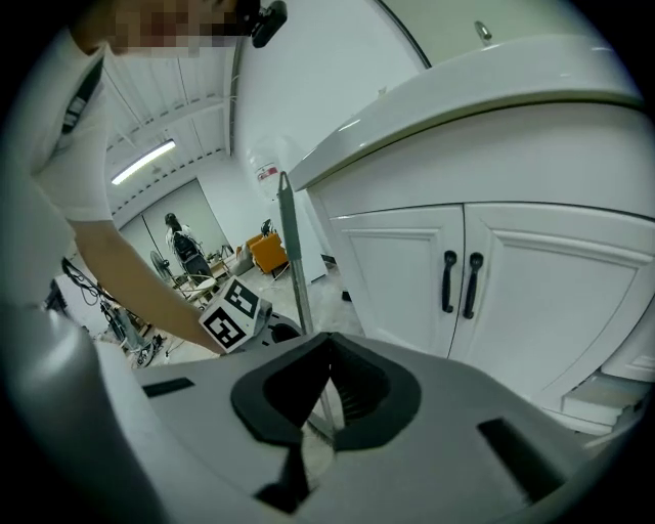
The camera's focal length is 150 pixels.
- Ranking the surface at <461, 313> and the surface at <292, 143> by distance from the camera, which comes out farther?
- the surface at <292, 143>
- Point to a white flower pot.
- This image doesn't seem to have a white flower pot in it.
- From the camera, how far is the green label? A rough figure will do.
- There isn't a green label in this view.
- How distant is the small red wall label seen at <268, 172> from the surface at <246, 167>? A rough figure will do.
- 2206 millimetres
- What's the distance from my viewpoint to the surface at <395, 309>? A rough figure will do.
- 371 millimetres
